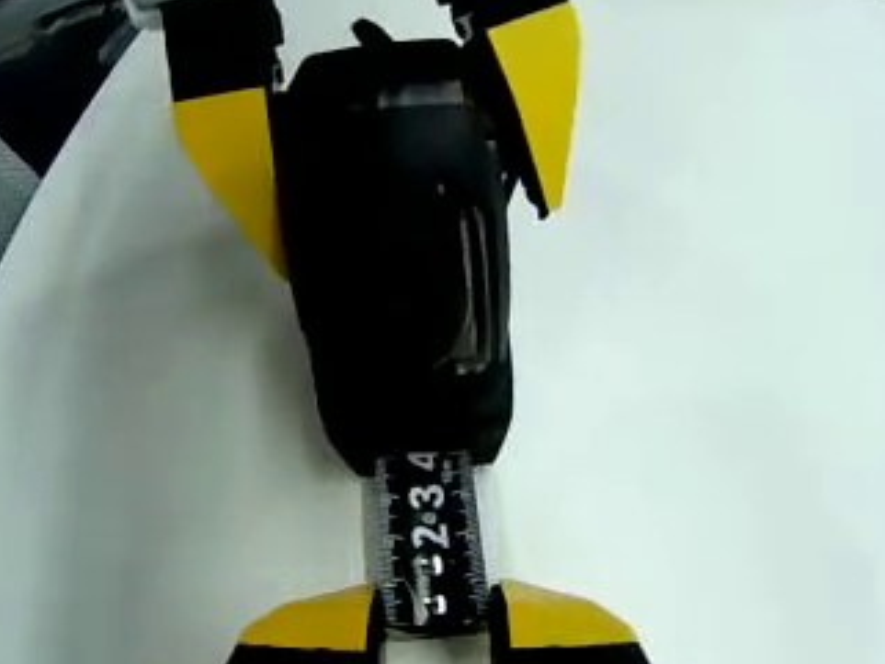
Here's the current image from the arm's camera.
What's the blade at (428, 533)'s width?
It's about 0.8 in across.
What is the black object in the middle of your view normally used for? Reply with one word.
Measuring
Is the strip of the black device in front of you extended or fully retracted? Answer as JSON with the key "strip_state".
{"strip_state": "extended"}
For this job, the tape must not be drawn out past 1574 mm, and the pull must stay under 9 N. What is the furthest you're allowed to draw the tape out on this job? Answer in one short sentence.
I must not draw the tape out past 1574 mm.
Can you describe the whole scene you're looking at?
A black tape measure sits over a plain white surface, between two yellow-tipped fingers at the top. A short length of its black tape with white numbers is showing, and its end is between two more yellow tips at the bottom. Some dark, blurry items are in the top left corner.
